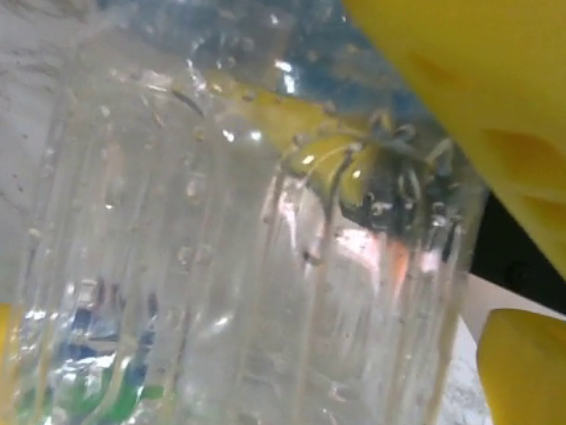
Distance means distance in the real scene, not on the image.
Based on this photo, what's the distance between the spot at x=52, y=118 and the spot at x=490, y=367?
approx 33.4 centimeters

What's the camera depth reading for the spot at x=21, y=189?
That's 30.4 centimeters.

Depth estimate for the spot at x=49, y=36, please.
Close to 39.5 centimeters.

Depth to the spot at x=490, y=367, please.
The camera is 10.0 centimeters from the spot at x=490, y=367.

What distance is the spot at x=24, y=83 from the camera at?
Looks like 35.0 centimeters.

